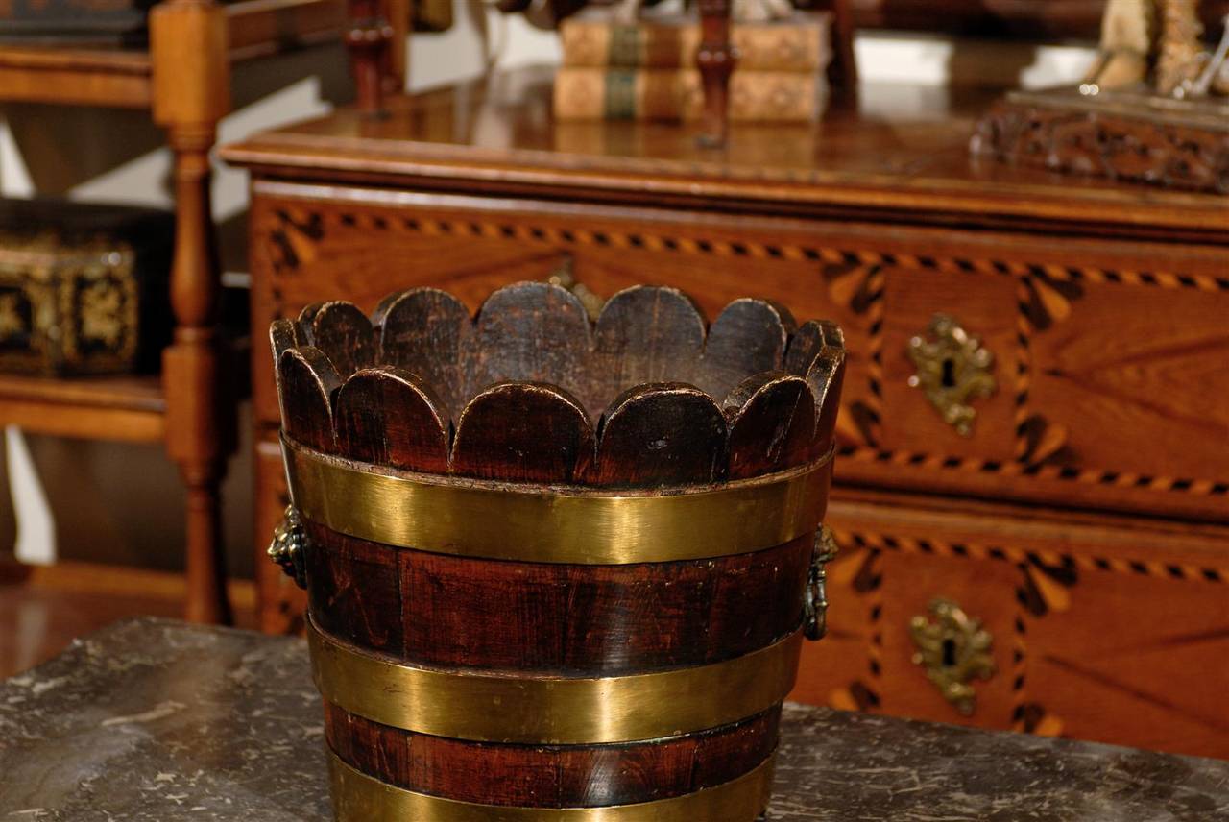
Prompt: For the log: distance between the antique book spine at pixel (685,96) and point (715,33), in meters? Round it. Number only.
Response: 0.2

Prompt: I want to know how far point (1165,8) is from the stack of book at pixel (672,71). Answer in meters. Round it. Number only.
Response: 0.4

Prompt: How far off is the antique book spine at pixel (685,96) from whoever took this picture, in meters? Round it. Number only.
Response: 2.1

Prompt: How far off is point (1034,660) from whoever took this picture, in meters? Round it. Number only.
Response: 1.8

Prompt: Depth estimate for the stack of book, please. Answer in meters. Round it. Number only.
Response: 2.1

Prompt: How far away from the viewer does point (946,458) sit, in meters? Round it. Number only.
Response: 1.8

